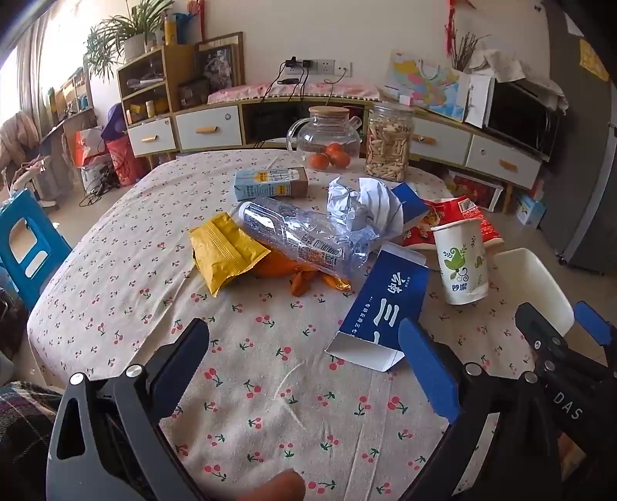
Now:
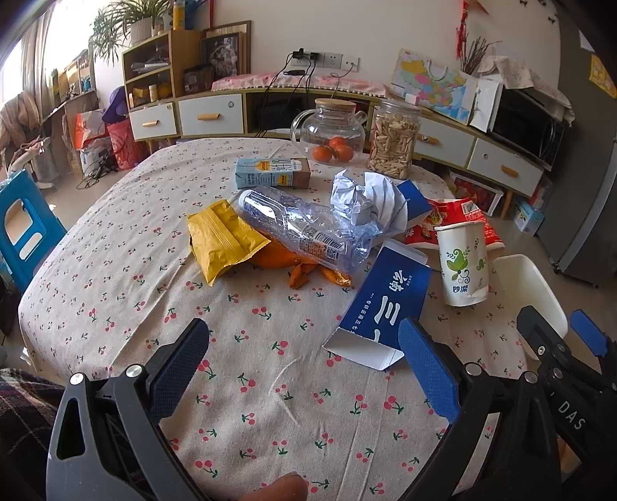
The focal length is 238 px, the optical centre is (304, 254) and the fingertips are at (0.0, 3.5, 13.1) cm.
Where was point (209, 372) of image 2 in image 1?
[216, 380]
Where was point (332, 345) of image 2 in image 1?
[335, 349]
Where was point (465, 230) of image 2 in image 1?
[461, 228]
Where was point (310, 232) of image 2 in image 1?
[308, 240]
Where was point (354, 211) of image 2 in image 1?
[349, 217]
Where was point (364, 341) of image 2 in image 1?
[364, 343]
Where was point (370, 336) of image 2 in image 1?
[370, 338]
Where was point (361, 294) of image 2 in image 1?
[360, 297]
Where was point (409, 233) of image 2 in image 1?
[407, 235]
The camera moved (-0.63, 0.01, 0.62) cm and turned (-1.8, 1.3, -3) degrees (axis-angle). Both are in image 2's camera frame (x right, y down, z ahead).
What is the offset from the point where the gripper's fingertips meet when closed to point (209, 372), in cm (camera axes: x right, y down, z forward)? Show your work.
In image 1: (216, 380)
Lens distortion: too large to triangulate
Estimated depth ~ 17.1 cm
Right of the camera ~ -7.9 cm
Down from the camera ~ 9.9 cm
Offset = (right, down, depth) - fingertips = (-7.9, 9.9, 17.1) - (0.0, 3.5, 13.1) = (-7.9, 6.4, 4.0) cm
Would closing now pinch that exact spot? no
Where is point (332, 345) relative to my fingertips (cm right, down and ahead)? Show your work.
In image 1: (335, 349)
Lens distortion: small
Corrected for the turn = (335, 349) rotated by (1.8, -1.3, 3) degrees = (324, 342)
Parallax in x = 324 - 332 = -8 px, too small to triangulate
Estimated depth ~ 18.6 cm
Right of the camera ~ 2.4 cm
Down from the camera ~ 7.5 cm
Offset = (right, down, depth) - fingertips = (2.4, 7.5, 18.6) - (0.0, 3.5, 13.1) = (2.4, 4.0, 5.5) cm
Would closing now pinch that exact spot? no
